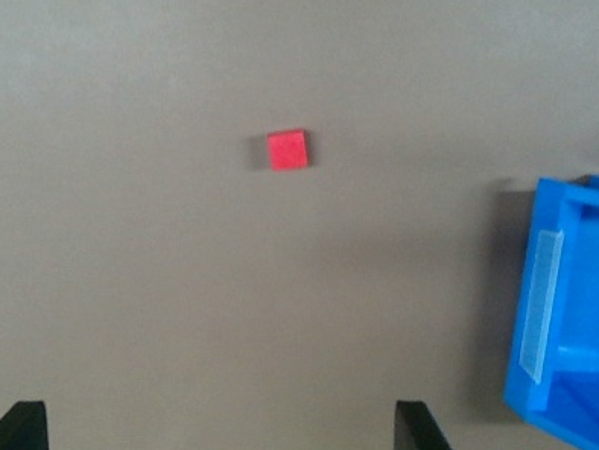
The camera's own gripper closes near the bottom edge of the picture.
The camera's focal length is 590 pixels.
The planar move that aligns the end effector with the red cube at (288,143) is 37 millimeters to the right and 98 millimeters up.
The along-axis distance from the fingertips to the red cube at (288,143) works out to 427 millimeters.
